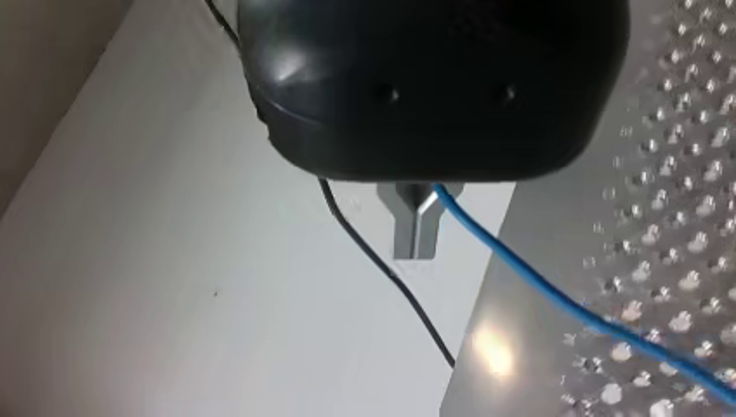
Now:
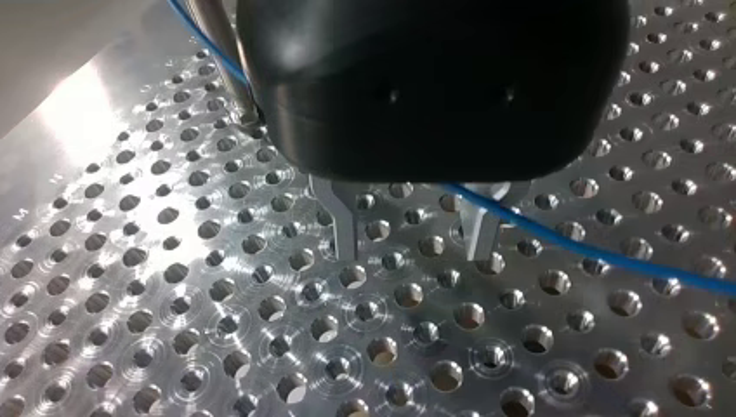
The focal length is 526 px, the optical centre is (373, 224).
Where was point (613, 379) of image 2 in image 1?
out of view
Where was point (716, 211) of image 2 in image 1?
out of view
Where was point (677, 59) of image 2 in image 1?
out of view
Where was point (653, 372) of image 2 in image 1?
out of view
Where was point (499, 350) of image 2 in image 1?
out of view
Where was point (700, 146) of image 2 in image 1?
out of view
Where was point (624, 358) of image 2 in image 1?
out of view
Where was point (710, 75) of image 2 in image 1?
out of view
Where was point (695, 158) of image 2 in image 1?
out of view
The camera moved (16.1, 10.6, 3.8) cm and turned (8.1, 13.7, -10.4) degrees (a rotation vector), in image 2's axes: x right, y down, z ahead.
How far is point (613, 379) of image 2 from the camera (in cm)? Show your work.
Match in image 1: out of view, so can't triangulate
Depth by eye: about 14.4 cm
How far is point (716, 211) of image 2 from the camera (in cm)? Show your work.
Match in image 1: out of view, so can't triangulate
Depth by eye: about 16.9 cm
